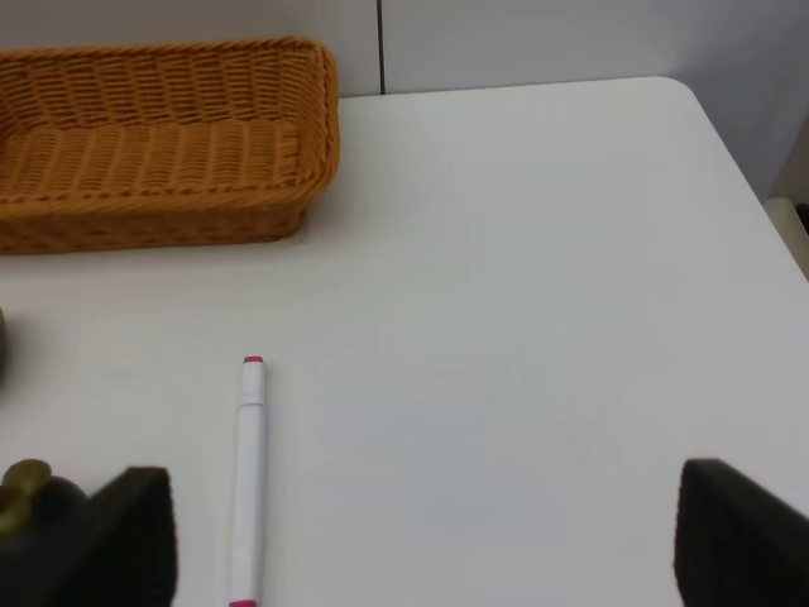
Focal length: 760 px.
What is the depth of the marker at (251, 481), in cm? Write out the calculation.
True size ~ 1.7 cm
Endpoints: (234, 481), (266, 482)
Apparent size = sqrt((266 - 234)**2 + (482 - 481)**2) = 32 px
Depth = focal length * true size / apparent size = 760 * 1.7 / 32 = 40.4 cm
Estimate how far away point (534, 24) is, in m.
0.646
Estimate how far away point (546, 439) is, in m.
0.430
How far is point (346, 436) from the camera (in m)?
0.437
